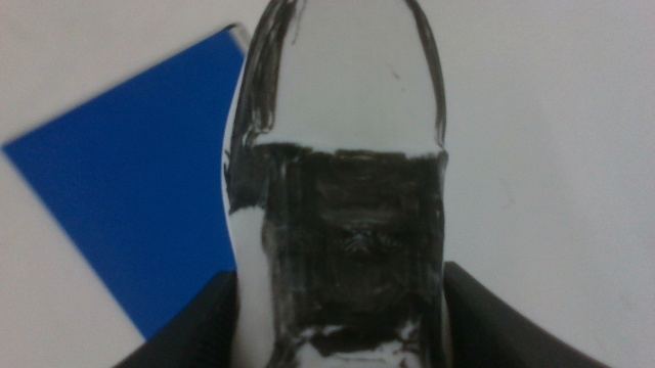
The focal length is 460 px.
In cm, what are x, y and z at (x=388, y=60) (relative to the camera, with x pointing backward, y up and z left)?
(-9.6, 2.6, -1.2)

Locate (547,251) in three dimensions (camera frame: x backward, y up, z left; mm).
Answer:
(-248, -35, -114)

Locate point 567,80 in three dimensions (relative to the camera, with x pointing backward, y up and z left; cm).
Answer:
(-24.1, 5.5, -12.2)

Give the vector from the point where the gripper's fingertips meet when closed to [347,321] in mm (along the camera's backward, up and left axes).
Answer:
(39, 5, 1)

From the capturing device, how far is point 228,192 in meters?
0.103

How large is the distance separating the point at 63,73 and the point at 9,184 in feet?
0.151

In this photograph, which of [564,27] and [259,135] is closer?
[259,135]

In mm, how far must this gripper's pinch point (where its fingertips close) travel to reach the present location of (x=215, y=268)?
95

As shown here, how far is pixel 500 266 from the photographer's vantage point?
24.0 cm

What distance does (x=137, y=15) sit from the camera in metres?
0.182

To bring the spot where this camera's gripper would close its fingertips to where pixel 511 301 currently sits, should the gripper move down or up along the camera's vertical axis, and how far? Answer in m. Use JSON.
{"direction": "down", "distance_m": 0.032}

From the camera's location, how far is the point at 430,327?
106 millimetres

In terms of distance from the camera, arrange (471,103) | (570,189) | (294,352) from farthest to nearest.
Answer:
(570,189)
(471,103)
(294,352)

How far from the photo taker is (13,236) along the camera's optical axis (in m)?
0.173

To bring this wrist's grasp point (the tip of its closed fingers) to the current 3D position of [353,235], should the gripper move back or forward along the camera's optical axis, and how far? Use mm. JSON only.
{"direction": "back", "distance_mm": 35}

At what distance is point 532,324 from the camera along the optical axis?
8.7 cm

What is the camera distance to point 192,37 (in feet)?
0.617

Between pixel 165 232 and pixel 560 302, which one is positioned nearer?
pixel 165 232

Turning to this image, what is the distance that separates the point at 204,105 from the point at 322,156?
118mm

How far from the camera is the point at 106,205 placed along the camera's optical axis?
0.182 m

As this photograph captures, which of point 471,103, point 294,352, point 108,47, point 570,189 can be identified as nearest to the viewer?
point 294,352

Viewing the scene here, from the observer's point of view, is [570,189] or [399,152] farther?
[570,189]

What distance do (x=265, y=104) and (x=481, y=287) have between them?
6.1 centimetres

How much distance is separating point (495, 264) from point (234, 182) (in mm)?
181

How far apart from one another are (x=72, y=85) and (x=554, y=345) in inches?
7.09

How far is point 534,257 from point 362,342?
0.195m

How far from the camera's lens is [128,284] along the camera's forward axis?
187 mm
